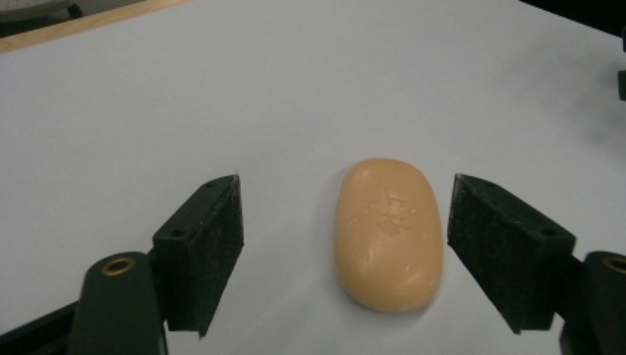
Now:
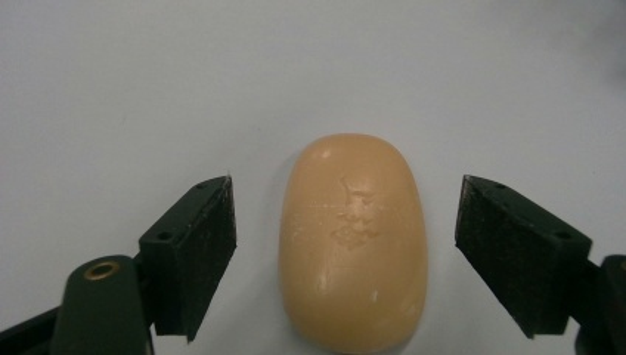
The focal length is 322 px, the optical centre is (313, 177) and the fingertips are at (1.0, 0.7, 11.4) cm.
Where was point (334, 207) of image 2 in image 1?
[379, 207]
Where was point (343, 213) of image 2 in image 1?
[385, 212]
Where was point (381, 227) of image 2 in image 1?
[412, 223]
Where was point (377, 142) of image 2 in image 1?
[408, 166]
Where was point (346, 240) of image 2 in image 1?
[387, 229]
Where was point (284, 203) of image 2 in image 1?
[338, 203]
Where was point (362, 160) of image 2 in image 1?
[398, 177]
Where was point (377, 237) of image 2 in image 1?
[409, 230]
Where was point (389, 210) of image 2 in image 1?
[418, 213]
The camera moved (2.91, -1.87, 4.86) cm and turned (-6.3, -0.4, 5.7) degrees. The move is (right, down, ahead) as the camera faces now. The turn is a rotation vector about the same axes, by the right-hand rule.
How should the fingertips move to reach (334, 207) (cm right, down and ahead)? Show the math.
Match in image 1: (379, 207)
Lens distortion: small
Without the rotation = (379, 207) rotated by (6.3, 0.4, -5.7) degrees = (382, 165)
Shift in x = 382 − 334 = 48 px
Pixels from centre = 382 − 313 = 69 px
Depth = (focal length × move right − pixels from centre × move ahead) / shift = (322 × 2.91 − 69 × 4.86) / 48 = (937.02 − 335.34) / 48 = 601.68 / 48 = 12.5 cm
Right of the camera = (x − centre x) × depth / focal length = (334 − 313) × 12.5 / 322 = 0.8 cm
Down from the camera = (y − centre y) × depth / focal length = (207 − 177) × 12.5 / 322 = 1.2 cm
From the fingertips = (right, down, depth) − fingertips = (0.8, 1.2, 12.5) − (1.0, 0.7, 11.4) = (-0.2, 0.5, 1.1) cm
Would closing now pinch that exact spot? maybe
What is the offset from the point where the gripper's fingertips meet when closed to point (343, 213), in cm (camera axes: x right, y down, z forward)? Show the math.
Match in image 1: (385, 212)
Lens distortion: small
Without the rotation = (385, 212) rotated by (6.3, 0.4, -5.7) degrees = (388, 169)
Shift in x = 388 − 343 = 45 px
Pixels from centre = 388 − 313 = 75 px
Depth = (focal length × move right − pixels from centre × move ahead) / shift = (322 × 2.91 − 75 × 4.86) / 45 = (937.02 − 364.5) / 45 = 572.52 / 45 = 12.7 cm
Right of the camera = (x − centre x) × depth / focal length = (343 − 313) × 12.7 / 322 = 1.2 cm
Down from the camera = (y − centre y) × depth / focal length = (213 − 177) × 12.7 / 322 = 1.4 cm
From the fingertips = (right, down, depth) − fingertips = (1.2, 1.4, 12.7) − (1.0, 0.7, 11.4) = (0.2, 0.7, 1.3) cm
Would closing now pinch that exact spot? maybe
